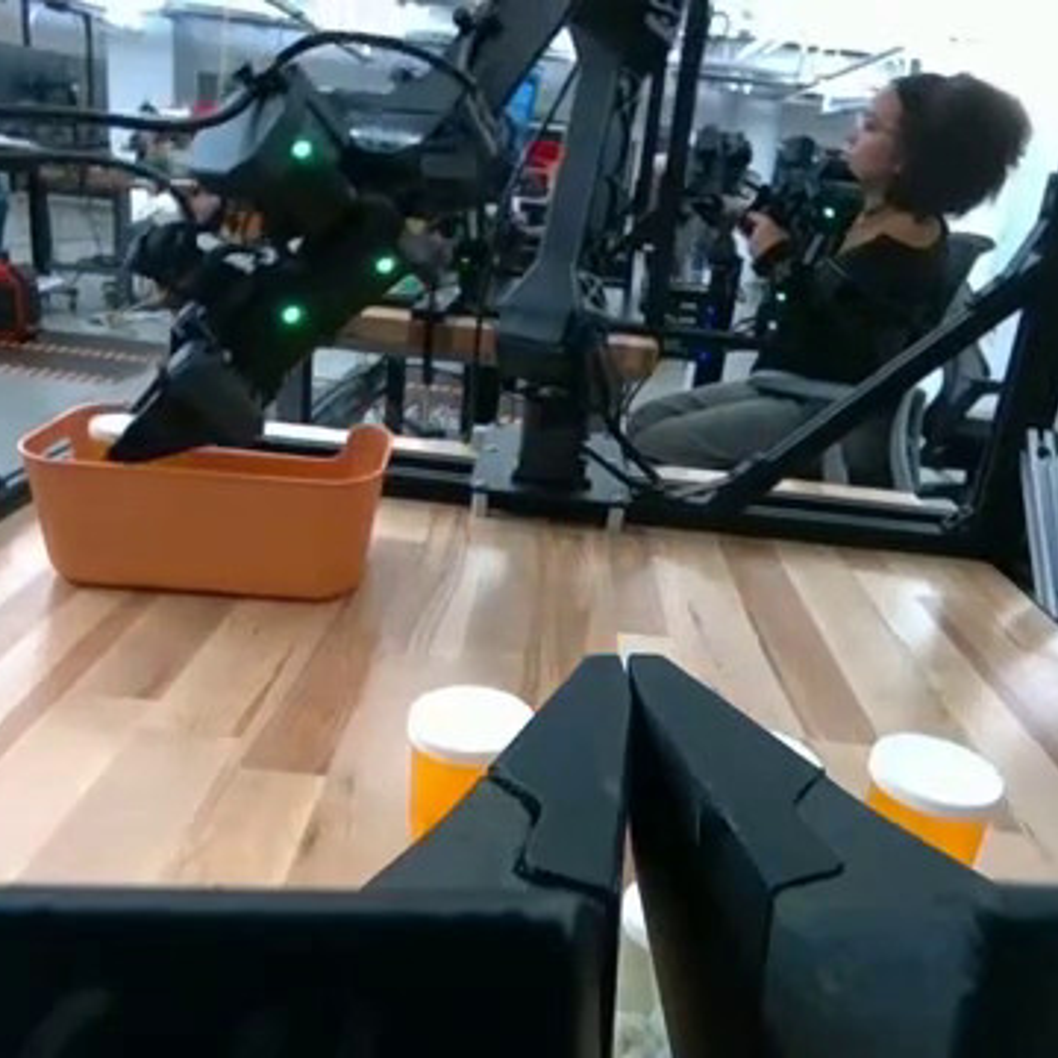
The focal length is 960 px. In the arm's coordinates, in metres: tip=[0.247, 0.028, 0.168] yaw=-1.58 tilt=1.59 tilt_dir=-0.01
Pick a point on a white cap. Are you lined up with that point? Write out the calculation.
White cap: at (936, 777)
Going straight down, the gripper lands: below the picture
Error right in the picture ~ 0.135 m
Error up in the picture ~ 0.189 m
Picture right, in the arm's axes = (cos(yaw), sin(yaw)) = (cos(-1.58), sin(-1.58)) = (-0.009, -1.000)
Picture up, in the arm's axes = (-sin(yaw), cos(yaw)) = (1.000, -0.009)
Move = error right * picture right + error up * picture up = 0.135 * (-0.009, -1.000) + 0.189 * (1.000, -0.009) = (0.188, -0.137) m
New position = tip + move = (0.247, 0.028) + (0.188, -0.137) = (0.435, -0.109) m
Distance to move = sqrt(0.188**2 + (-0.137)**2) = 0.233 m
Lined up (within 0.02 m)? 0.233 >= 0.02, so no
